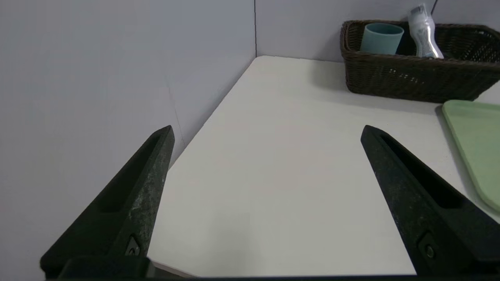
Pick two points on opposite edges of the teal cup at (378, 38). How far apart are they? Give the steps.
True span ≈ 7.1 cm
Edges: (362, 35), (399, 42)
Apparent span = √((399 - 362)² + (42 - 35)²) = 38 px
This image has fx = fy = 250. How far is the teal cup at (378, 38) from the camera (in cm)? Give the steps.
Distance from the camera = focal length × true span / apparent span = 250 × 7.1 / 38 = 46.7 cm
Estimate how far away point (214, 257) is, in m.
0.290
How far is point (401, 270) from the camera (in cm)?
26.5
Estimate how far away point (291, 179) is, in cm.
37.1
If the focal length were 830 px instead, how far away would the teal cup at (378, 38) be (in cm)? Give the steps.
Distance from the camera = focal length × true span / apparent span = 830 × 7.1 / 38 = 155.1 cm
